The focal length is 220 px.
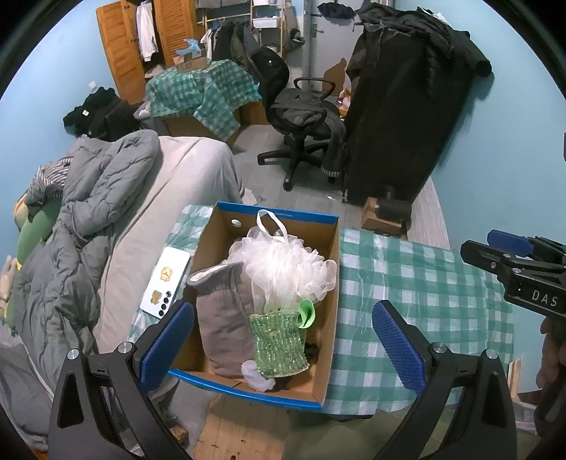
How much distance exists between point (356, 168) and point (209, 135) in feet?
3.733

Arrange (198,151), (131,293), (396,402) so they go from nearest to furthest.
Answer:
(396,402), (131,293), (198,151)

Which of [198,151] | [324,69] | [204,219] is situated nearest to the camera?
[204,219]

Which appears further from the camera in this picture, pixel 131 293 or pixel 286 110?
pixel 286 110

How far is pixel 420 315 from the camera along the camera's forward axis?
1.198 feet

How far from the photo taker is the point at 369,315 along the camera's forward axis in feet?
1.227

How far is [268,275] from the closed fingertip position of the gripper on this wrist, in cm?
18.1

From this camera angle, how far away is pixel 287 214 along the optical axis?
37.1 centimetres

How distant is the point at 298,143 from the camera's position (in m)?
1.400

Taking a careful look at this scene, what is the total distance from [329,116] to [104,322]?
1.484 meters

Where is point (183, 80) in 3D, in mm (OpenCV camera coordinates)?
(-669, -1082, 1082)

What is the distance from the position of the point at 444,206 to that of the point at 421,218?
23.6 cm

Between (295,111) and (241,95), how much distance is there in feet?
2.584

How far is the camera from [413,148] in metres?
0.868

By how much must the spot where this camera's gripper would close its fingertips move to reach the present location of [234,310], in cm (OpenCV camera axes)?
(-6.9, 7.1, 17.1)

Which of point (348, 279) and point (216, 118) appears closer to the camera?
point (348, 279)

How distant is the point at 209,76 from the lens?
1.079 metres

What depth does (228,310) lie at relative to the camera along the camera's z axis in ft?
0.964

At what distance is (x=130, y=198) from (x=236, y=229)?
687 mm

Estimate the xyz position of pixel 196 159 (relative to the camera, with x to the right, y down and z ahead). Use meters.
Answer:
(-0.421, -0.392, 0.974)

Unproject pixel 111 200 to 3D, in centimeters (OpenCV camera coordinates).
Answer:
(-68.2, -15.5, 66.6)

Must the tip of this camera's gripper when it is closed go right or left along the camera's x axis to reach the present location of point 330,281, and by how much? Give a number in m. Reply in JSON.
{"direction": "right", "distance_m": 0.073}

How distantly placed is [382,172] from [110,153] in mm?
1426

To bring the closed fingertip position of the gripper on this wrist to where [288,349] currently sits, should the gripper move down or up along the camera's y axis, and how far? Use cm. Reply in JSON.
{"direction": "down", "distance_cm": 12.7}

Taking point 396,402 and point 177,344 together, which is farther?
point 396,402

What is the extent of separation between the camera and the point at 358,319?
1.219ft

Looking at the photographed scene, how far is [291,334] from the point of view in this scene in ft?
0.964
